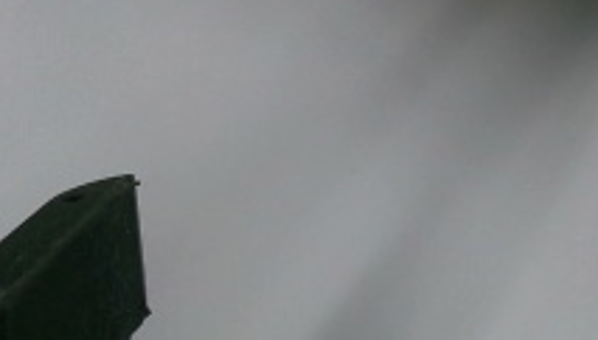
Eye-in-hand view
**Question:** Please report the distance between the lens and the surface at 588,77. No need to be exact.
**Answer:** 10 inches.

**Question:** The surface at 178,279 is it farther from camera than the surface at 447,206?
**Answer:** No.

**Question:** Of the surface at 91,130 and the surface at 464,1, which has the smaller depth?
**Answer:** The surface at 91,130.

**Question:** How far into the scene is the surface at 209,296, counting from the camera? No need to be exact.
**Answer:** 7 inches.

